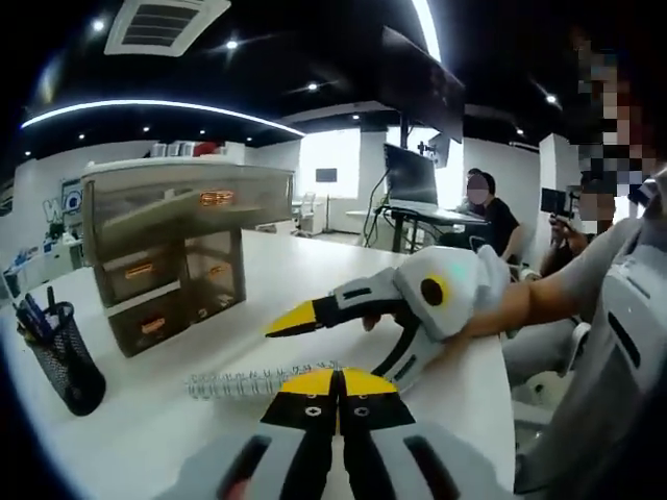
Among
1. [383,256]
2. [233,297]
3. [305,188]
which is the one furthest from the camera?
[305,188]

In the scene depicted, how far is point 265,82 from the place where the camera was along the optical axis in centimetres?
247.7

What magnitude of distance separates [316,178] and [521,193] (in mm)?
4445

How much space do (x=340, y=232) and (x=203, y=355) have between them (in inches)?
185.64

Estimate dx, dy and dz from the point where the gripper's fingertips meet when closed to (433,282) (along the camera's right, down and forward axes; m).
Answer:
(0.073, -0.035, 0.028)

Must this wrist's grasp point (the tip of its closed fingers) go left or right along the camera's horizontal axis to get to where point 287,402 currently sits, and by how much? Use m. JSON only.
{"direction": "left", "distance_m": 0.018}

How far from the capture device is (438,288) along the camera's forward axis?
150mm

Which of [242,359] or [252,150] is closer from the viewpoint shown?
[242,359]

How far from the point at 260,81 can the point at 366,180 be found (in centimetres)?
288.9

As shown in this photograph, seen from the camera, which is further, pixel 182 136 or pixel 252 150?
pixel 252 150

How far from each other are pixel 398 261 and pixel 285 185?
45.8cm

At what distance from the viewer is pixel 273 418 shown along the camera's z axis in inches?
2.47

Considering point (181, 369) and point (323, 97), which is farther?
point (323, 97)

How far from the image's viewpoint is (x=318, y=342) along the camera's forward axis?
0.866 feet

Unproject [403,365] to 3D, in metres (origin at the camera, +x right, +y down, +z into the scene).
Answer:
(0.056, 0.087, 0.167)

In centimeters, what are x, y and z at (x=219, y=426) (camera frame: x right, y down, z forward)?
(-10.2, 14.0, 12.8)

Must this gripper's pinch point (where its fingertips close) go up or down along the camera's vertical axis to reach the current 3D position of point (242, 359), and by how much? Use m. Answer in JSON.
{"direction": "down", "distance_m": 0.061}

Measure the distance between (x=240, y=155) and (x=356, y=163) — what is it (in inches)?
121.61

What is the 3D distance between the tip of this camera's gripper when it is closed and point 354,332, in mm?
172

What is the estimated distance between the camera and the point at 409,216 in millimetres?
731

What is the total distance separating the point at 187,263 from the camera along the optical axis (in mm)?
234

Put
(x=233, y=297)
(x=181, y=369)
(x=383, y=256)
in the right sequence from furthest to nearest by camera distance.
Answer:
(x=383, y=256) > (x=233, y=297) > (x=181, y=369)

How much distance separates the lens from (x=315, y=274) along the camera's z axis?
495mm

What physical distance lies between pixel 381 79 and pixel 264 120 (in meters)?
4.282

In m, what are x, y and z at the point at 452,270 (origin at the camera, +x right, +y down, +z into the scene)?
(0.083, 0.006, 0.145)

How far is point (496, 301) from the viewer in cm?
14.3

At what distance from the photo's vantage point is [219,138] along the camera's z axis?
4.254 meters
